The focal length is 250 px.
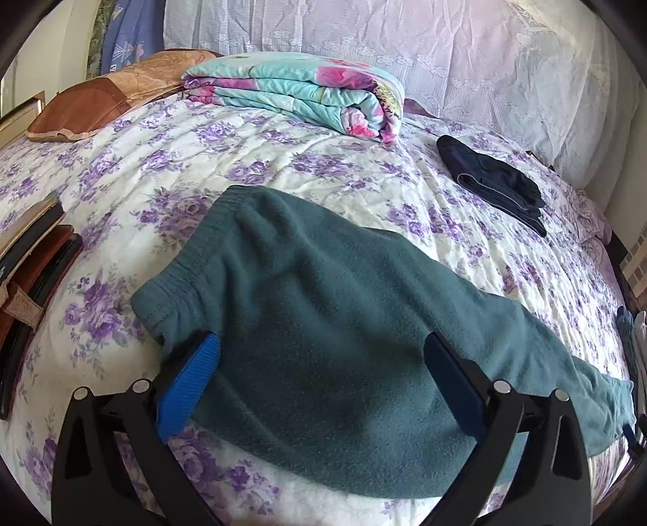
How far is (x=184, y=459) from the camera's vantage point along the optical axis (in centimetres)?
6.5

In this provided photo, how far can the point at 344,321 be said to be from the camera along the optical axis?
0.114 meters

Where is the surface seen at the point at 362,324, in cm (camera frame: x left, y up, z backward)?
(-1.9, -2.8, -11.5)

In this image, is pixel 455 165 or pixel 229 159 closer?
pixel 229 159

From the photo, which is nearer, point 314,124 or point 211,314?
point 211,314

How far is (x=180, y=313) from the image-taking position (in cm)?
9.8

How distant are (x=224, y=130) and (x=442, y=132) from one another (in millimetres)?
602

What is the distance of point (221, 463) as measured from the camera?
6.9 cm

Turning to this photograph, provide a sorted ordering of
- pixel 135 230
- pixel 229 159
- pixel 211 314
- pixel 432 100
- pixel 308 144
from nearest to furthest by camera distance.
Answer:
pixel 211 314 → pixel 135 230 → pixel 229 159 → pixel 308 144 → pixel 432 100

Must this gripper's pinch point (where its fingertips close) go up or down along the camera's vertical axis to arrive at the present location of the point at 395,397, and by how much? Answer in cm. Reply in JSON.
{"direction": "down", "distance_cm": 2.4}

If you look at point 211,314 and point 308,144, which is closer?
point 211,314

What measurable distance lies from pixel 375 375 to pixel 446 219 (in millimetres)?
236

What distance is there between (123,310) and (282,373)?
0.298ft

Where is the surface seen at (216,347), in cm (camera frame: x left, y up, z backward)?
(4.5, -3.5, -9.7)

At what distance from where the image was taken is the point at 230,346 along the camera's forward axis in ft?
0.332

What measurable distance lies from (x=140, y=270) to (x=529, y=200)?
25.42 inches

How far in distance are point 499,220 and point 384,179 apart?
0.798ft

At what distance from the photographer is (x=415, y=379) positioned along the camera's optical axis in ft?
0.340

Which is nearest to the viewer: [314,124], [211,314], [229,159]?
[211,314]

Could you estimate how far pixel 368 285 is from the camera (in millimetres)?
127

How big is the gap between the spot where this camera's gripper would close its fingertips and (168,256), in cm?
10.3

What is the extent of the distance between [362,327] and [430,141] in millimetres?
602

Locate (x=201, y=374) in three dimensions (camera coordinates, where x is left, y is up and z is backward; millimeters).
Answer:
(47, -43, -83)

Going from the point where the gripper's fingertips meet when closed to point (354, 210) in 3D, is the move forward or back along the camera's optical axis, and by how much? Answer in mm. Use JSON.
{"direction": "forward", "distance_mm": 76}

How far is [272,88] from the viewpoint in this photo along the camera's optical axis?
13.77 inches

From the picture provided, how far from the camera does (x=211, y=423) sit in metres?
0.079

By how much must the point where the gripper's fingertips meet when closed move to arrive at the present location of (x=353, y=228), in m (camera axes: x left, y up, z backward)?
(-0.019, 0.057, -0.014)
